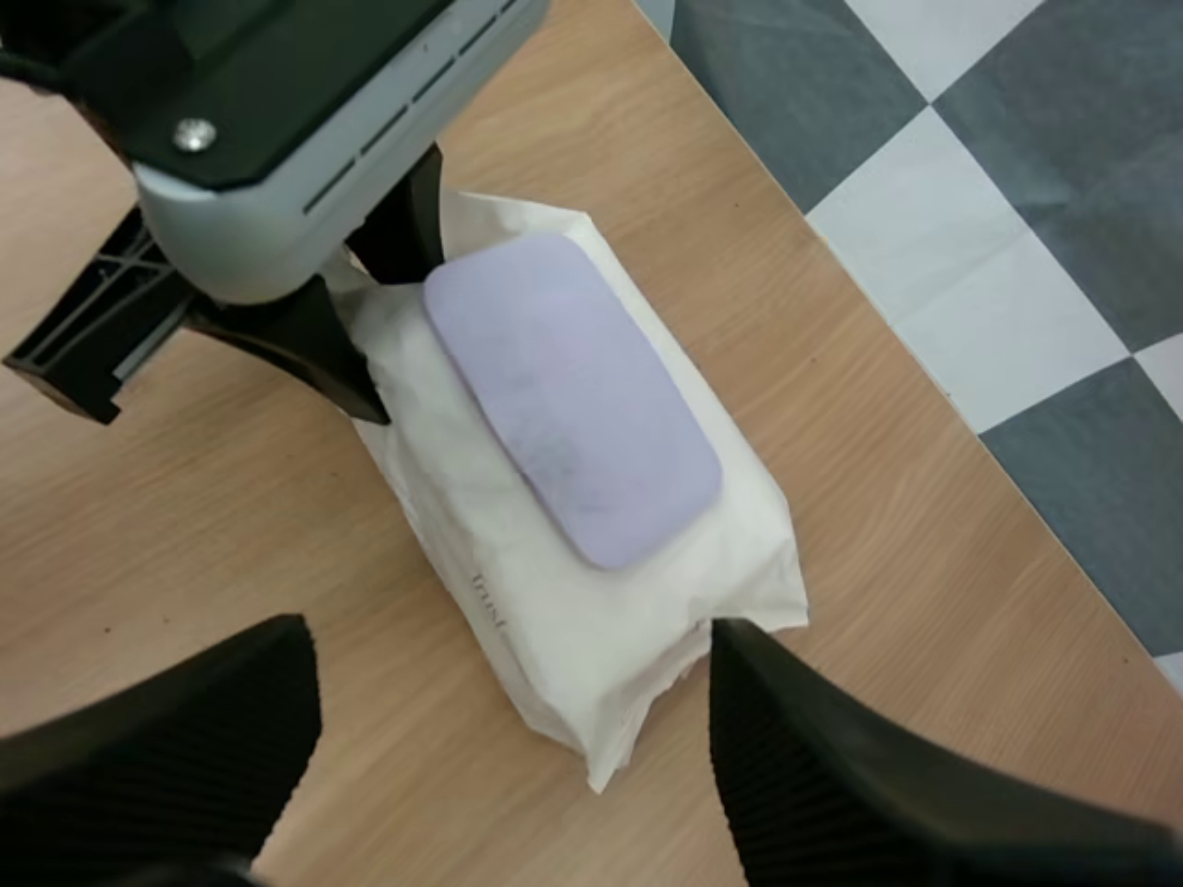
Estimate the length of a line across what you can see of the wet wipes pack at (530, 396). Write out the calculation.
Physical span: about 16.8 cm
Edge pixels: (444, 248), (688, 668)
Span in pixels = sqrt((688 - 444)^2 + (668 - 248)^2) = 486 px
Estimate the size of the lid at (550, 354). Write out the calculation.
Physical span: about 11.1 cm
Edge pixels: (485, 250), (668, 541)
Span in pixels = sqrt((668 - 485)^2 + (541 - 250)^2) = 344 px
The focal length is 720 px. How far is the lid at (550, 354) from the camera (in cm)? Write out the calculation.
Depth = focal length * physical span / span in pixels = 720 * 11.1 / 344 = 23.2 cm
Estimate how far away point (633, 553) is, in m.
0.22
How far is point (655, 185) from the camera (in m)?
0.37
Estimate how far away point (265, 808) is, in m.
0.10
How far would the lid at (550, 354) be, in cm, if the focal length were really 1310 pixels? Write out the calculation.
Depth = focal length * physical span / span in pixels = 1310 * 11.1 / 344 = 42.3 cm
